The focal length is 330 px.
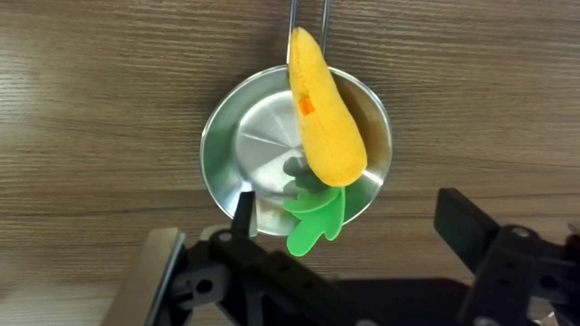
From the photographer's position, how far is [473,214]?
0.136 m

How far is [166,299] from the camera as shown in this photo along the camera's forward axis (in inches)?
3.47

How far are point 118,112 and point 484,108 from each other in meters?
0.272

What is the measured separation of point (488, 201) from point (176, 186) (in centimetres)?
26.9

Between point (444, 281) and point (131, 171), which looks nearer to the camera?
point (444, 281)

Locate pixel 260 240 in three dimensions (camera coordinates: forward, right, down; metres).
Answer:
(0.304, -0.029, 0.070)

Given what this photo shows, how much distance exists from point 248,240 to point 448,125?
20.8 cm

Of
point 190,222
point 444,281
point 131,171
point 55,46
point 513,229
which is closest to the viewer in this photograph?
point 444,281

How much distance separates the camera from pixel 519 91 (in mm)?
248

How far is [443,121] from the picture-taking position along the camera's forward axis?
0.257 metres

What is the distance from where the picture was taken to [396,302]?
8.7 cm

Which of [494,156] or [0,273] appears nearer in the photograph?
[494,156]

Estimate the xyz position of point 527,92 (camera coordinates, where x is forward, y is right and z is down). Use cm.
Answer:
(24.9, 17.7, -5.4)

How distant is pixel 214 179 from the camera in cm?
24.0

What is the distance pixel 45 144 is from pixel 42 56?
66 millimetres

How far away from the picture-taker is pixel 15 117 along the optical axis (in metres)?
0.237

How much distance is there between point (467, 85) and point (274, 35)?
145mm

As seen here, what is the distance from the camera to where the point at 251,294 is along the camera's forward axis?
96 mm

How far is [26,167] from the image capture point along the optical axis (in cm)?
25.5

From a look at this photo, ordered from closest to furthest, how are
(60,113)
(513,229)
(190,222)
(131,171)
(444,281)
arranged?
(444,281), (513,229), (60,113), (131,171), (190,222)

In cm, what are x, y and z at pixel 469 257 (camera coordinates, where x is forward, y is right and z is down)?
(13.8, 7.4, 3.9)

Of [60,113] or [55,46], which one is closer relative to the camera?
[55,46]

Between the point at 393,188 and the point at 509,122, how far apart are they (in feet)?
0.332
